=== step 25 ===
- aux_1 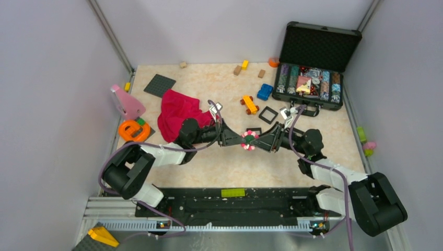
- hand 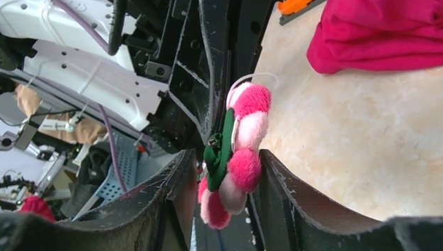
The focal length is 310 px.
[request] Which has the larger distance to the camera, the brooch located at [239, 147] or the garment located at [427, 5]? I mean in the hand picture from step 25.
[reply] the garment
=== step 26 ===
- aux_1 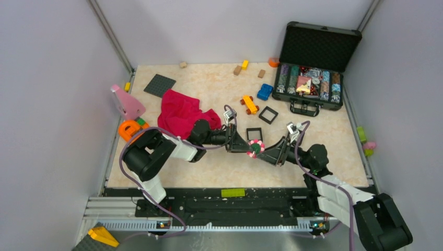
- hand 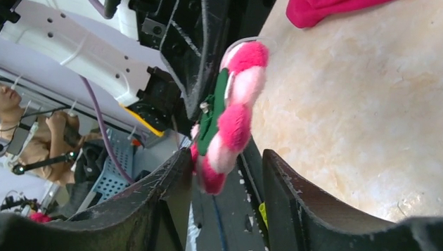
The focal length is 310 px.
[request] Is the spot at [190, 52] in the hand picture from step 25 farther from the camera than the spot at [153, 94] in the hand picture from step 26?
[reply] no
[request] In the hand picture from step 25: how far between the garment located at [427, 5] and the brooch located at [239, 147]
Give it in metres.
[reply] approximately 0.264 metres
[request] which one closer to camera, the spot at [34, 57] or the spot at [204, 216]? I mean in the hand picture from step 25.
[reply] the spot at [204, 216]
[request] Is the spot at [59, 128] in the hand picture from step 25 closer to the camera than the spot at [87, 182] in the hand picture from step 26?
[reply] no
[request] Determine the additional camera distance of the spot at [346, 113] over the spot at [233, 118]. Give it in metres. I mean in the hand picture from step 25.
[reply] approximately 0.234 metres
